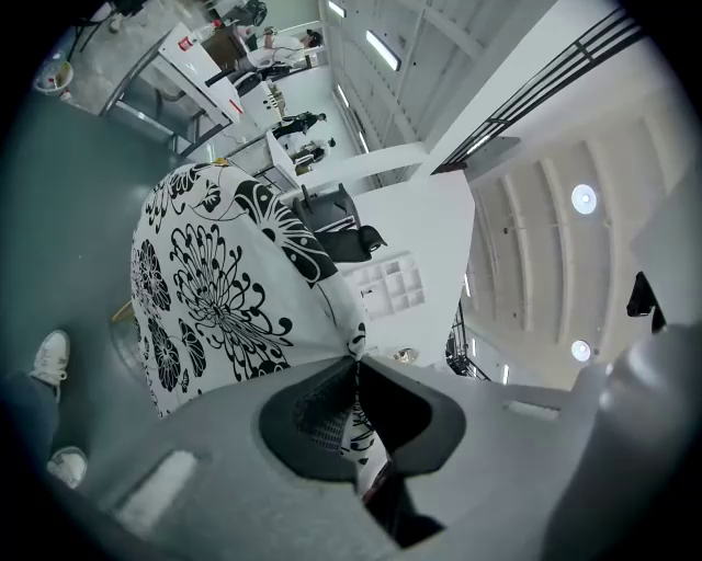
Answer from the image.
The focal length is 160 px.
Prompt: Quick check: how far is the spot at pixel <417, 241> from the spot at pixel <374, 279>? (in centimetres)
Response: Looks like 106.7 centimetres.

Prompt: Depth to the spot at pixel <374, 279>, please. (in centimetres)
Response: Approximately 289.9 centimetres.

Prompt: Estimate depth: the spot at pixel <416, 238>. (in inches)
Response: About 113.5 inches.

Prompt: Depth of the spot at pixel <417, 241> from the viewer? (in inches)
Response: I'd say 113.8 inches.

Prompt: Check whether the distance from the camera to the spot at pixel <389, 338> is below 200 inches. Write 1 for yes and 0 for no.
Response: 1

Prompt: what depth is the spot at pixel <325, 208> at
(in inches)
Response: Looks like 60.5 inches.

